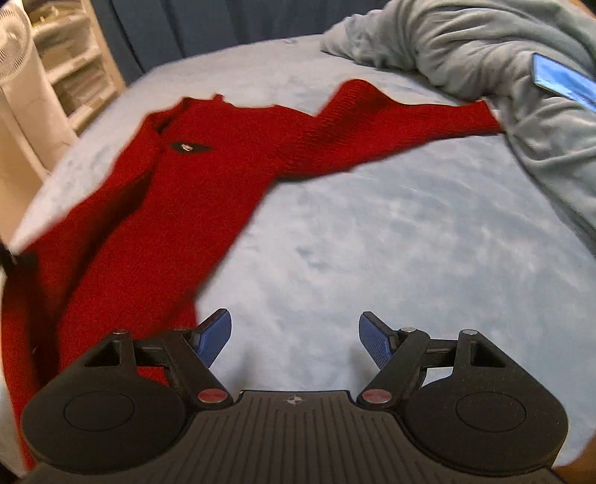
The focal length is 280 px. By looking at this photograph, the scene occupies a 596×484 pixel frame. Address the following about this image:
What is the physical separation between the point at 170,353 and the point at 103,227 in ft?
0.95

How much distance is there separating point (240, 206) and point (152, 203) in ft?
0.40

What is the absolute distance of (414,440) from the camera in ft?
0.14

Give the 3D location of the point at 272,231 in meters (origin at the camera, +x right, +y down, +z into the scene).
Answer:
(-0.023, -0.022, 0.292)

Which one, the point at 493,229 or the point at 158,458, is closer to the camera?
the point at 158,458

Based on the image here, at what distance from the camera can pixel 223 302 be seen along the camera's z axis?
0.810ft

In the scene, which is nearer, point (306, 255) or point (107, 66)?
point (306, 255)

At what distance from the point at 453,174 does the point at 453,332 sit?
22.0 cm

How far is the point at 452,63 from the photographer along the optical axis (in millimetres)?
394

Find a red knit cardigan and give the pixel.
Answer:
(193, 186)

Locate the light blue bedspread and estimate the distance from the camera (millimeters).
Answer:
(372, 238), 272 millimeters

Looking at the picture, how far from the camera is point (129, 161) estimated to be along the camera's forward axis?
1.300 feet

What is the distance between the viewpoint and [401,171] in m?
0.33

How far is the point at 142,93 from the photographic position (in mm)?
775

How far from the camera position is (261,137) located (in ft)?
1.23

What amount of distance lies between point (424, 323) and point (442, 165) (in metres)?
0.23

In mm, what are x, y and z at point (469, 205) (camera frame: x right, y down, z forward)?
(208, -56, 283)

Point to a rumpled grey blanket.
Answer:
(502, 67)

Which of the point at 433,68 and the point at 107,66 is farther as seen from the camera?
the point at 107,66

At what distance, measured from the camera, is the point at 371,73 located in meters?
0.59
